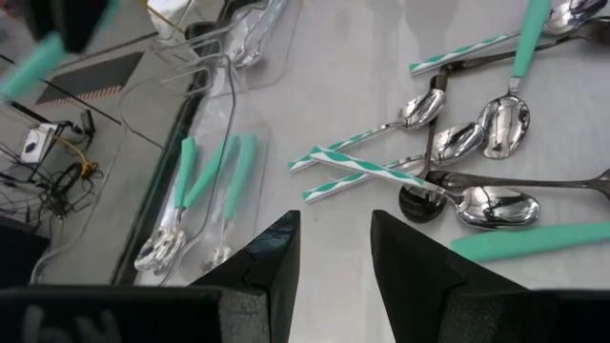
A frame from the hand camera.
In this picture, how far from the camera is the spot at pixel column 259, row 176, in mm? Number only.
367
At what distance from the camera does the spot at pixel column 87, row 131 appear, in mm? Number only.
2465
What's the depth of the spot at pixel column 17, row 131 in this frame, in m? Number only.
2.581
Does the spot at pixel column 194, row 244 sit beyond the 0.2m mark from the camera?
Yes.
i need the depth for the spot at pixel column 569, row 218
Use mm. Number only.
227
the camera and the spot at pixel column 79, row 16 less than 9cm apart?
No.
